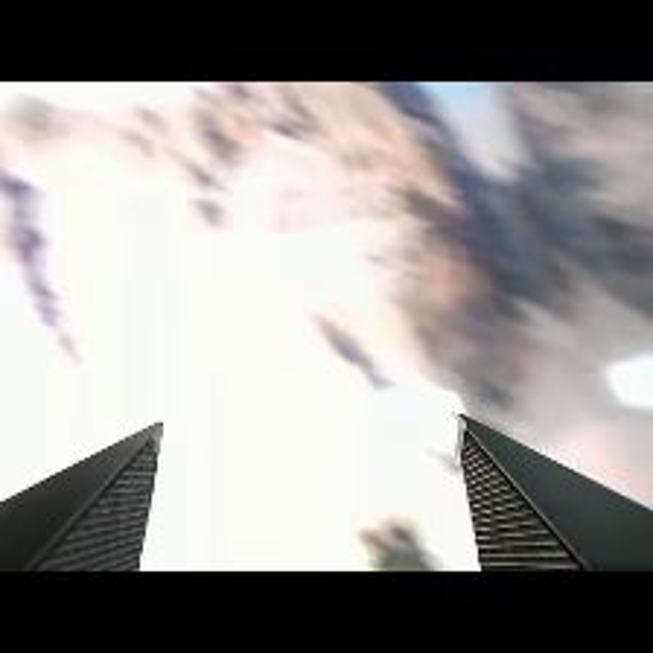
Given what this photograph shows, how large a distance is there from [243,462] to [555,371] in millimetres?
290

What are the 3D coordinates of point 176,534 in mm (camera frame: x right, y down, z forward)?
(-85, 131, 463)

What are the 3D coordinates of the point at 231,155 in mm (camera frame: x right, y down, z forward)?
(-60, -149, 575)

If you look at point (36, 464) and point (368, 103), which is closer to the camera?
point (36, 464)

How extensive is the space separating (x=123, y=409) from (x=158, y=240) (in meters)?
0.13

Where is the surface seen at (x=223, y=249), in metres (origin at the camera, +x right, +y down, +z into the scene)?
(-0.063, -0.069, 0.544)

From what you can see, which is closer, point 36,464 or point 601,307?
point 36,464

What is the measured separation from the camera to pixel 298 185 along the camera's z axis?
0.59 meters

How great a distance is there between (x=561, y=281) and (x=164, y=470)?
1.311 ft

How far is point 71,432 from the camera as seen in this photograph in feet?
1.53

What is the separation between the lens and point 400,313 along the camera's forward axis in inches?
22.73

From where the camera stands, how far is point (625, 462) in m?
0.59

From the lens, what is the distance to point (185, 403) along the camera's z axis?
49.4 centimetres

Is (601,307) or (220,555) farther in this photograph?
(601,307)

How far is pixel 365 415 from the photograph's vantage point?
53.5 centimetres

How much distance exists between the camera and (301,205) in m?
0.58

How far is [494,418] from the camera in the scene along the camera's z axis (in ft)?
1.87

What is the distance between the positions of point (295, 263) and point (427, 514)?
0.22m

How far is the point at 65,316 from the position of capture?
48.9cm

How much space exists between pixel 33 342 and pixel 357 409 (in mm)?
238

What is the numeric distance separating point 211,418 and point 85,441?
3.38 inches
